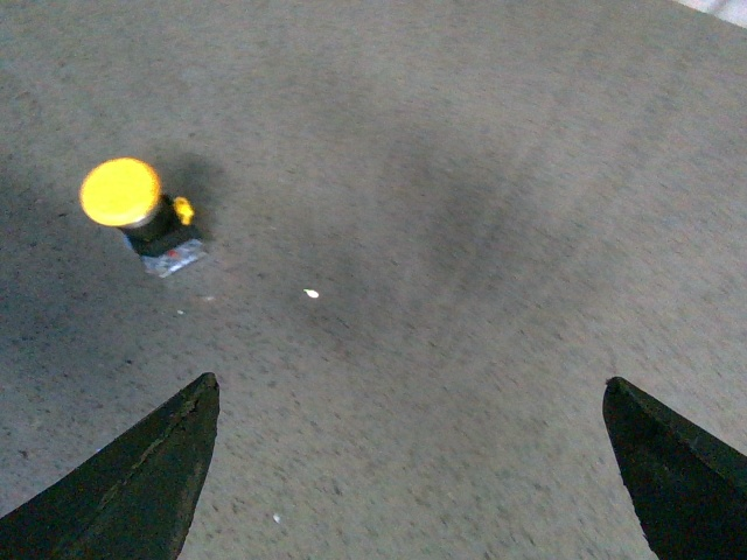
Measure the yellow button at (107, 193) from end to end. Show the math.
Real size ≈ 3.5 cm
Edge pixels: (79, 198), (159, 186)
Apparent size = √((159 - 79)² + (198 - 186)²) = 81 px
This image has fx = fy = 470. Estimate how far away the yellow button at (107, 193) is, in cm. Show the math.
Depth = focal length · real size / apparent size = 470 · 3.5 / 81 = 20.3 cm
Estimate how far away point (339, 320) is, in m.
0.267
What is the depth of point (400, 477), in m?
0.238
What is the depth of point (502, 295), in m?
0.277
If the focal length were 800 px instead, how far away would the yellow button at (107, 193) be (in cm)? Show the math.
Depth = focal length · real size / apparent size = 800 · 3.5 / 81 = 34.6 cm
